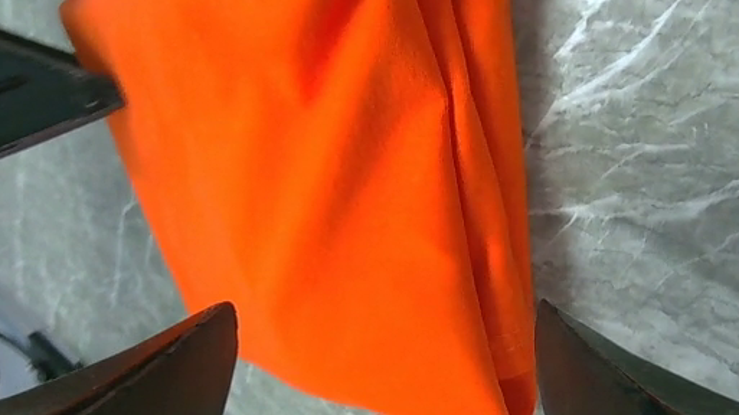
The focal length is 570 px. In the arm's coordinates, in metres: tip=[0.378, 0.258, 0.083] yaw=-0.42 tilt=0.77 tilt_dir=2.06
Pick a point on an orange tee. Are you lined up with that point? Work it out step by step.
Orange tee: at (307, 54)
Where the gripper would land, going straight down: (444, 275)
Error right in the image ≈ -0.041 m
Error up in the image ≈ 0.062 m
Image right, in the arm's axes = (cos(yaw), sin(yaw)) = (cos(-0.42), sin(-0.42)) = (0.913, -0.408)
Image up, in the arm's axes = (-sin(yaw), cos(yaw)) = (0.408, 0.913)
Move = error right × image right + error up × image up = -0.041 × (0.913, -0.408) + 0.062 × (0.408, 0.913) = (-0.012, 0.073) m
Goal = tip + move = (0.378, 0.258) + (-0.012, 0.073) = (0.366, 0.331) m
Distance to move = √((-0.012)² + 0.073²) = 0.074 m
Lined up (within 0.02 m)? 0.074 ≥ 0.02, so no
